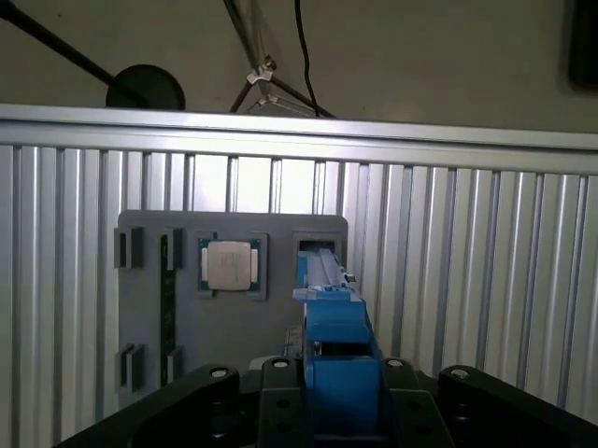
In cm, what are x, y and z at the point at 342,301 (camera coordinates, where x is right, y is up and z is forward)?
(1.4, -2.5, 12.3)

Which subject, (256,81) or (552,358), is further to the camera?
(256,81)

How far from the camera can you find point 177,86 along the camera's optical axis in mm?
1157

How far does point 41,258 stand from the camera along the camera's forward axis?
0.340m

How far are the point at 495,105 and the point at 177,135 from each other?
1152 mm

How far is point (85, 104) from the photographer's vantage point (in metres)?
1.189

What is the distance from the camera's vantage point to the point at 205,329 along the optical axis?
334mm

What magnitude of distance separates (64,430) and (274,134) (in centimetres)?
34.7

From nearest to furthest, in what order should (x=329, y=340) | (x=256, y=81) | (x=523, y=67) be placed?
(x=329, y=340) < (x=256, y=81) < (x=523, y=67)

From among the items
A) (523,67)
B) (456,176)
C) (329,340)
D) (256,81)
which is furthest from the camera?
(523,67)

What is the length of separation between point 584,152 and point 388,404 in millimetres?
355

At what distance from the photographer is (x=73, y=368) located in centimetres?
34.5

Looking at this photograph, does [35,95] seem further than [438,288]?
Yes

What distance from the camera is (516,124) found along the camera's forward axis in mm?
1167

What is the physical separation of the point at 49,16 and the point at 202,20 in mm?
497

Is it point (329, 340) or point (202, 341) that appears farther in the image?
point (202, 341)

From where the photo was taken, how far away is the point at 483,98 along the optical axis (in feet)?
3.818

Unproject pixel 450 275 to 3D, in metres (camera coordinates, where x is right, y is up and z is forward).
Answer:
(0.139, -0.046, 0.337)

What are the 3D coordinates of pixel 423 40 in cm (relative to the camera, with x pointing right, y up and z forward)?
(39.1, 59.1, 115.4)

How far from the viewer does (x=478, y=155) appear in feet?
1.085

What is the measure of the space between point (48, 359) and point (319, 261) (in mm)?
310

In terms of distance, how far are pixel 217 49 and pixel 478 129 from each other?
105.2cm

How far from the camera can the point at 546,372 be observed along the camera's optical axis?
1.118 feet
